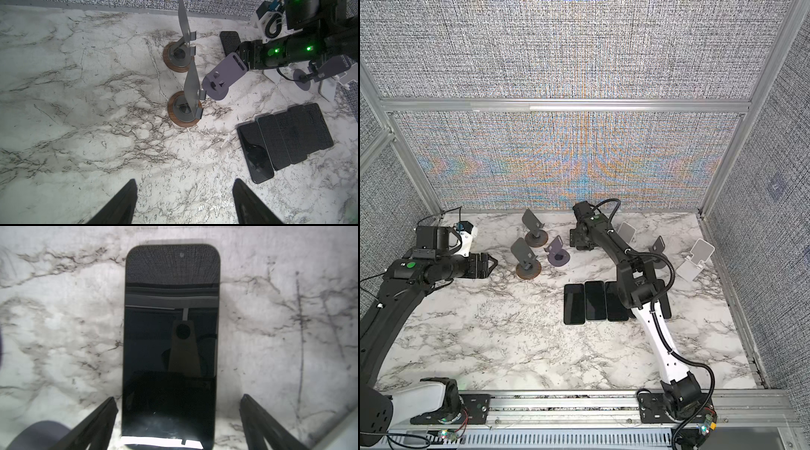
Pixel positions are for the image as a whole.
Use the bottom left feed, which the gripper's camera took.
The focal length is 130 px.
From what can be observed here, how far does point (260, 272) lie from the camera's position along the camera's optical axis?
9.8 cm

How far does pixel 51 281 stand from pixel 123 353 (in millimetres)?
87

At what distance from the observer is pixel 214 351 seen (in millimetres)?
93

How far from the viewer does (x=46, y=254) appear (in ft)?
0.36

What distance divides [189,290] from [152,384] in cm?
7.2

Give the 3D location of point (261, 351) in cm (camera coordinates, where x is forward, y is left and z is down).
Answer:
(9.7, -6.9, 1.3)

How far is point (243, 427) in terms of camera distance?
0.309ft

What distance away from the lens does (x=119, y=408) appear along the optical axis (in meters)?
0.10

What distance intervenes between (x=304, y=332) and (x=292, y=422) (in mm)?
64

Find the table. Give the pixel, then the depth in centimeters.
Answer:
(57, 323), 10.8 centimeters

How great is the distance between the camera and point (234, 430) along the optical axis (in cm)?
9.8

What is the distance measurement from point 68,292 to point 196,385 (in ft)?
0.42

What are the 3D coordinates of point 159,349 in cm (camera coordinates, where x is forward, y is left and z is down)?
(9.6, 1.1, 1.2)

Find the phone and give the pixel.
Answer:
(172,323)

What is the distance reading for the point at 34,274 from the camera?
0.362 ft

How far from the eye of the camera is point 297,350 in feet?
0.31
